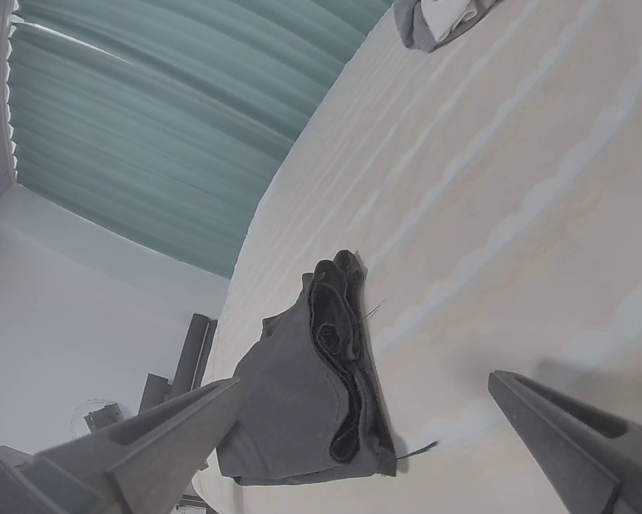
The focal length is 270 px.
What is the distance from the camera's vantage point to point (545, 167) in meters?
0.113

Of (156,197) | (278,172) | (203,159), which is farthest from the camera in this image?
(156,197)

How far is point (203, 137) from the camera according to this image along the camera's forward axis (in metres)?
1.654

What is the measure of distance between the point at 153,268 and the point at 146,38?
188.8 centimetres

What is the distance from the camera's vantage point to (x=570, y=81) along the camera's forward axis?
10.2cm

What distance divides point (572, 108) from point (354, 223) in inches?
9.34

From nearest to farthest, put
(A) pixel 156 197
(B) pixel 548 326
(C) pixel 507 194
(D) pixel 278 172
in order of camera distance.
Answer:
(B) pixel 548 326
(C) pixel 507 194
(D) pixel 278 172
(A) pixel 156 197

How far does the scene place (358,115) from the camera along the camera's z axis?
478mm

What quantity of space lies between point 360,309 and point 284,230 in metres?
0.439

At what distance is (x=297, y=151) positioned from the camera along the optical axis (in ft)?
3.571

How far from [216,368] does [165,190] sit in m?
1.718

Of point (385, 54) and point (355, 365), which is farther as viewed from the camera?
point (385, 54)

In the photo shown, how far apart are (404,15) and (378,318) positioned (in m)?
0.440

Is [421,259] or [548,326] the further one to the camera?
[421,259]

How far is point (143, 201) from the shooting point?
2.051 m

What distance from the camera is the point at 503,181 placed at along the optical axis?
0.452 ft

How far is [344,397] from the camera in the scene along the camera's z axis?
0.536 ft

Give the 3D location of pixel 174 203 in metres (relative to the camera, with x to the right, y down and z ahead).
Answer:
(-1.206, -0.425, 2.065)

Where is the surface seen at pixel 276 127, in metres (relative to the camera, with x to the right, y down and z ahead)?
(-0.297, -0.809, 1.597)

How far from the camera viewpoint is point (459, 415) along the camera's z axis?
0.112m

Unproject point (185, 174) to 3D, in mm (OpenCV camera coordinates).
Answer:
(-1021, -599, 1868)

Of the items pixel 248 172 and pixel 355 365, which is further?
pixel 248 172

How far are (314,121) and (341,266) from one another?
97.2 cm
